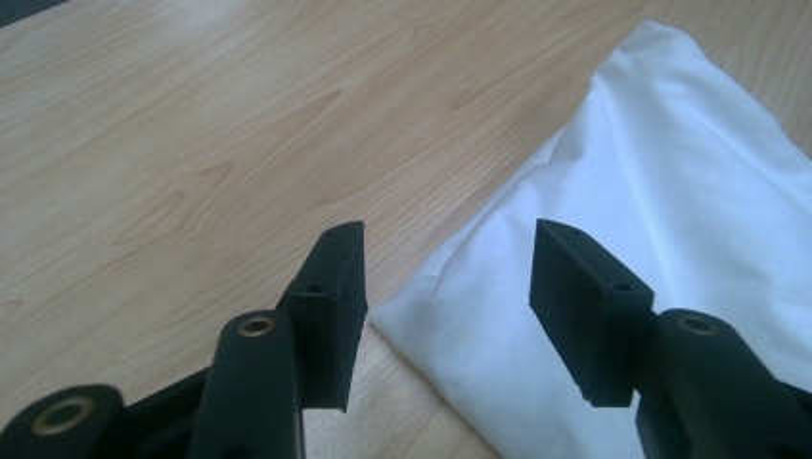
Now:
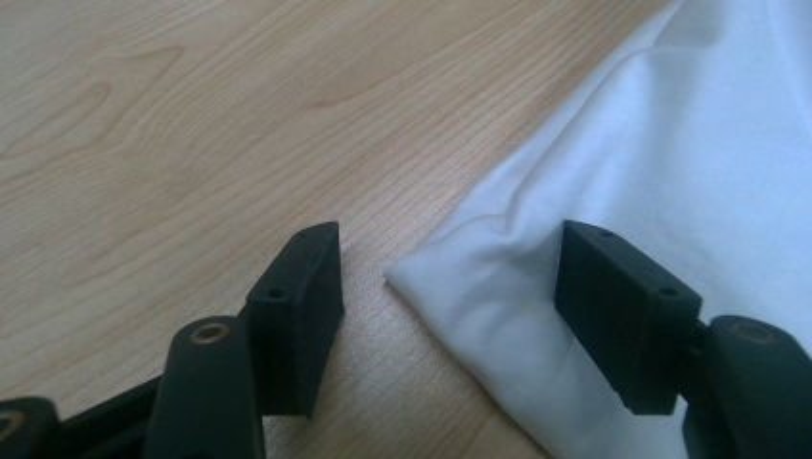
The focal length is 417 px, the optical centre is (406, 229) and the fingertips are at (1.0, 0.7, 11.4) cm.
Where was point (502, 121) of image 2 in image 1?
[451, 209]
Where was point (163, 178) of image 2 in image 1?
[221, 255]
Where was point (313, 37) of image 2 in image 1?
[321, 153]
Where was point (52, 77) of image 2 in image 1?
[146, 187]
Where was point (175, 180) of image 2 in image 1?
[229, 256]
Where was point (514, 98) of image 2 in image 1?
[460, 192]
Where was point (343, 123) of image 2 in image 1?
[342, 214]
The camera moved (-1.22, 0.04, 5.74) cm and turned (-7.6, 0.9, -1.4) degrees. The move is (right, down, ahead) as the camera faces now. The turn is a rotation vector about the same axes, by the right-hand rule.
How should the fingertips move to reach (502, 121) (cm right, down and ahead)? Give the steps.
Match in image 1: (451, 209)
Lens distortion: small
With the camera's turn undone = (451, 209) rotated by (7.6, -0.9, 1.4) degrees = (446, 154)
Parallax in x = 446 - 502 = -56 px
Pixels from centre = 446 - 406 = 40 px
Depth = (focal length × move right - pixels from centre × move ahead) / parallax = (417 × (-1.22) - 40 × 5.74) / (-56) = (-508.74 - 229.6) / (-56) = -738.34 / (-56) = 13.2 cm
Right of the camera = (x - centre x) × depth / focal length = (502 - 406) × 13.2 / 417 = 3.0 cm
Down from the camera = (y - centre y) × depth / focal length = (121 - 229) × 13.2 / 417 = -3.4 cm
Offset = (right, down, depth) - fingertips = (3.0, -3.4, 13.2) - (1.0, 0.7, 11.4) = (2.0, -4.1, 1.8) cm
Would closing now pinch that exact spot? no
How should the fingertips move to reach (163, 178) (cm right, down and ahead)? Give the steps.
Match in image 1: (221, 255)
Lens distortion: small
With the camera's turn undone = (221, 255) rotated by (7.6, -0.9, 1.4) degrees = (213, 195)
Parallax in x = 213 - 163 = 50 px
Pixels from centre = 213 - 406 = -193 px
Depth = (focal length × move right - pixels from centre × move ahead) / parallax = (417 × (-1.22) - (-193) × 5.74) / 50 = (-508.74 - (-1107.82)) / 50 = 599.08 / 50 = 12.0 cm
Right of the camera = (x - centre x) × depth / focal length = (163 - 406) × 12.0 / 417 = -7.0 cm
Down from the camera = (y - centre y) × depth / focal length = (178 - 229) × 12.0 / 417 = -1.5 cm
Offset = (right, down, depth) - fingertips = (-7.0, -1.5, 12.0) - (1.0, 0.7, 11.4) = (-8.0, -2.2, 0.6) cm
Would closing now pinch that exact spot? no
